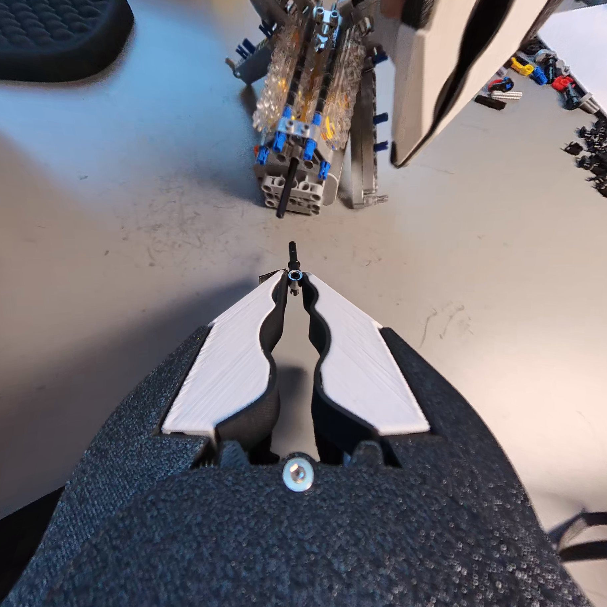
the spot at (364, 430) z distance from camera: 6.5 centimeters
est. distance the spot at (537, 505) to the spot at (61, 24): 48.8 centimeters
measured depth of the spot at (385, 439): 6.3 centimeters
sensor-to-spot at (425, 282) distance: 17.7 centimeters
